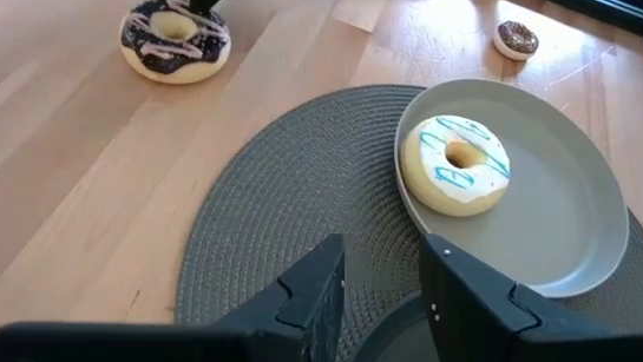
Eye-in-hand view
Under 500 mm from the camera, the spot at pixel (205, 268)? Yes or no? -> Yes.
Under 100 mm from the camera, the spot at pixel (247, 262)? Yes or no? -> No.
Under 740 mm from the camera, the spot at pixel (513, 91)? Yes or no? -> Yes.
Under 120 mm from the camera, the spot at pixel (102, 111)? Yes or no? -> No.
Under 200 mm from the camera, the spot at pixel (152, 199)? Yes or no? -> No.
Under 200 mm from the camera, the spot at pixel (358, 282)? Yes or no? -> No.
